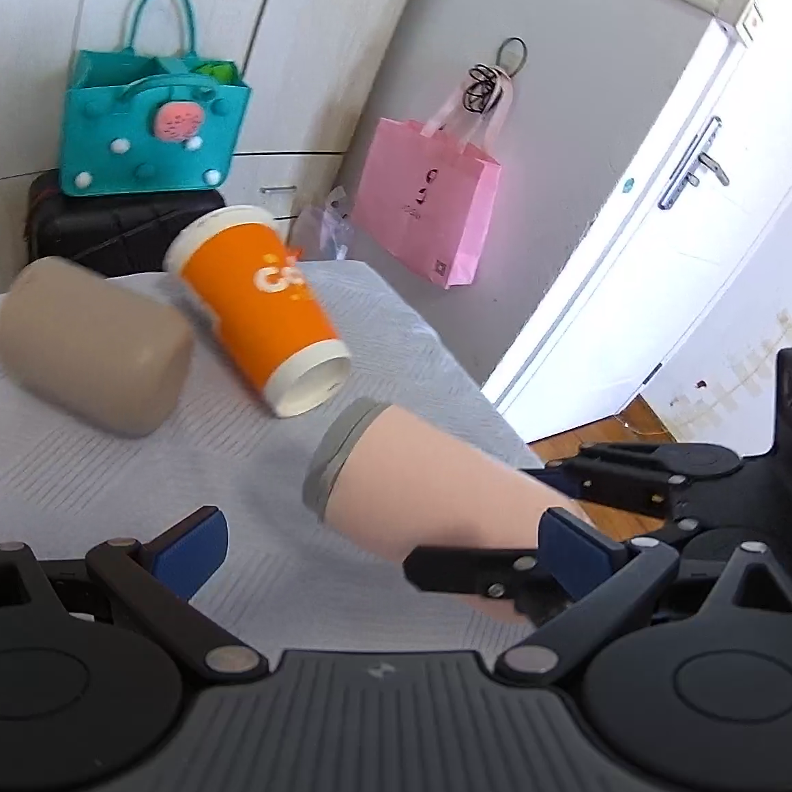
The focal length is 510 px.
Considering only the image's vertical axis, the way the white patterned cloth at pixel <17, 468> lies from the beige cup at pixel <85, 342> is down.
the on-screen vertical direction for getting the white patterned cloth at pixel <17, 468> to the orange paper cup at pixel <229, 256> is up
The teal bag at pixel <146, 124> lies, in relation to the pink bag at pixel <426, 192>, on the left side of it in the image.
